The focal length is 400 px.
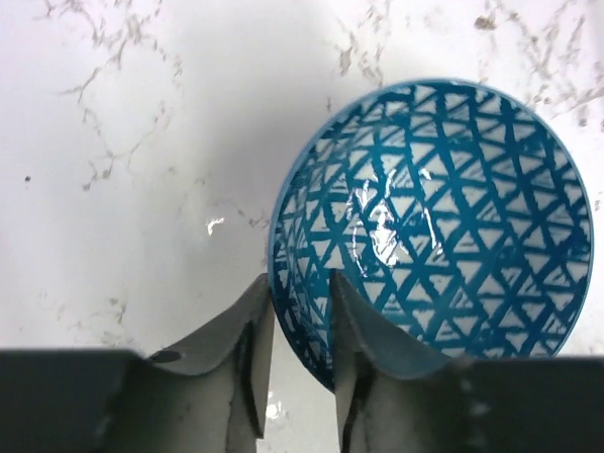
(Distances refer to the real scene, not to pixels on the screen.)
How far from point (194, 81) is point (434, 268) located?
0.433 ft

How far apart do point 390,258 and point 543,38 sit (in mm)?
139

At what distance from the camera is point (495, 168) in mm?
156

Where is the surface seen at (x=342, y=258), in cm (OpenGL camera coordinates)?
(1.7, -1.3, -16.3)

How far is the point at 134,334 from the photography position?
0.582ft

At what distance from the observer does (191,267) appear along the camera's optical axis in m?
0.18

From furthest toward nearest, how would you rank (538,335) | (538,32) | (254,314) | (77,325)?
(538,32) > (77,325) > (538,335) > (254,314)

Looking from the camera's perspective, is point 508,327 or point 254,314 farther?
point 508,327

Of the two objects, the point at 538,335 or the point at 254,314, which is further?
the point at 538,335

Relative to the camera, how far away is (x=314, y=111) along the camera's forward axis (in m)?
0.18

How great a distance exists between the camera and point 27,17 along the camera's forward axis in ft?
0.55

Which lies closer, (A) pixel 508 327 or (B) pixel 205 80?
(A) pixel 508 327

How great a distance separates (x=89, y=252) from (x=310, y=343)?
0.10m

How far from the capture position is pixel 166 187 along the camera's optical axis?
0.18 meters

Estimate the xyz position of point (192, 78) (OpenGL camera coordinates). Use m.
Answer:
(-0.048, 0.065, -0.175)

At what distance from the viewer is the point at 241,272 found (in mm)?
182

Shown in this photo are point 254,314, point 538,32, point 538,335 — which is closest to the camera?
point 254,314

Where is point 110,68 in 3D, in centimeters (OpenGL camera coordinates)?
(-8.3, 6.8, -17.1)

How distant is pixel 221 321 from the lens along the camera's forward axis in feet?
0.32

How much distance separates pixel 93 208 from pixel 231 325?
113 mm

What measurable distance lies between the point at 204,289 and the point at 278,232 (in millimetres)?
58

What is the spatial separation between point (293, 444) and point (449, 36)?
0.21m

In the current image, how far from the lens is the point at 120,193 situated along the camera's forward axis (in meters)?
0.17
